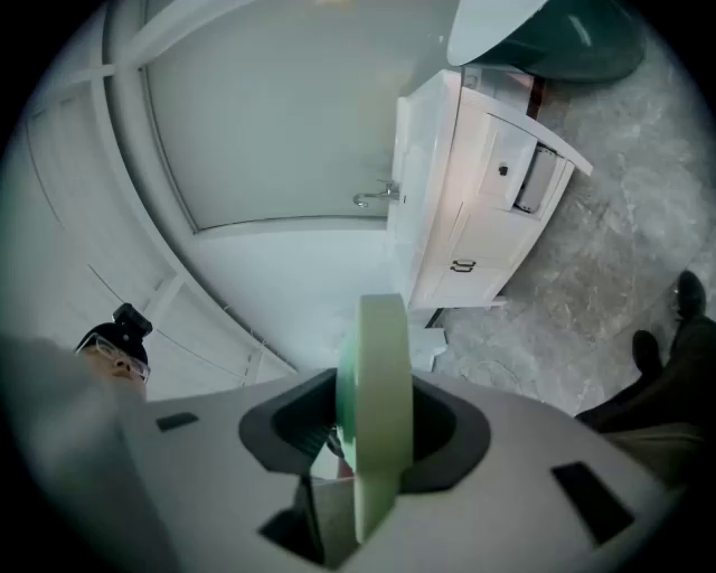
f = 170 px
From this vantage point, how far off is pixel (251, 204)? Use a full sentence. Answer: Pixel (251, 204) is at a depth of 109.8 cm.
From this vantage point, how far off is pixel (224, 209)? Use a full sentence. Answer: Pixel (224, 209) is at a depth of 110.6 cm.
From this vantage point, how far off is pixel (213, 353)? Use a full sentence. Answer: Pixel (213, 353) is at a depth of 173.0 cm.
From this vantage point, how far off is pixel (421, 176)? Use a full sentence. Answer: Pixel (421, 176) is at a depth of 74.6 cm.
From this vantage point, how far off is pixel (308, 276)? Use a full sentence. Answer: Pixel (308, 276) is at a depth of 149.3 cm.
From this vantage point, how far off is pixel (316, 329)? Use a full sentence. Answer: Pixel (316, 329) is at a depth of 230.6 cm.
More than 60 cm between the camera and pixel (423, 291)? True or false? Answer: True.
